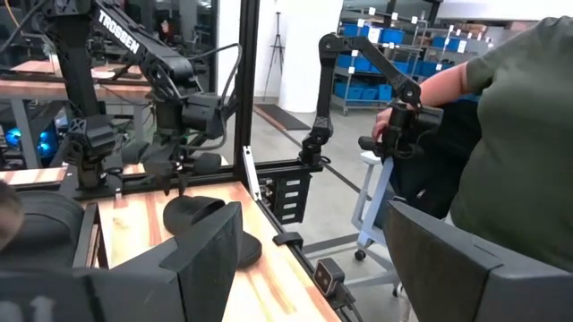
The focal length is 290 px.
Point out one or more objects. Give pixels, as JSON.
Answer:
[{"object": "person", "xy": [524, 134]}]

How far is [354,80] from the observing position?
5534 millimetres

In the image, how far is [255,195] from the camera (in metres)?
0.763

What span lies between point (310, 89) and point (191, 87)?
4.547m

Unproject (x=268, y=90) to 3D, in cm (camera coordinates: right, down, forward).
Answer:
(-37.7, -136.3, 541.2)

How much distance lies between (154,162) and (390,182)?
40.37 inches

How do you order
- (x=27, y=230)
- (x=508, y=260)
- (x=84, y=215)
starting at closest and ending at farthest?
(x=508, y=260), (x=27, y=230), (x=84, y=215)

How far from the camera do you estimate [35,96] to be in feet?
5.178

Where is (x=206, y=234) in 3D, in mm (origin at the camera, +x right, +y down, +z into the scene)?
(-21, 18, 75)

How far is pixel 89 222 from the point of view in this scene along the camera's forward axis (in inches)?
13.00

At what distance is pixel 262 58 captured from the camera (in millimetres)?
5148

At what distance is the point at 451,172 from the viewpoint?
3.384 ft

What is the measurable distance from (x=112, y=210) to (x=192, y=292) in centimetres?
69.1

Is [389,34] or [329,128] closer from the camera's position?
[329,128]

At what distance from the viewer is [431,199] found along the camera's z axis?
1.105 meters

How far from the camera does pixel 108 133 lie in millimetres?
640

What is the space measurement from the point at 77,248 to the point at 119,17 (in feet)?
1.410

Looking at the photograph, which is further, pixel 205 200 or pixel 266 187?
pixel 266 187
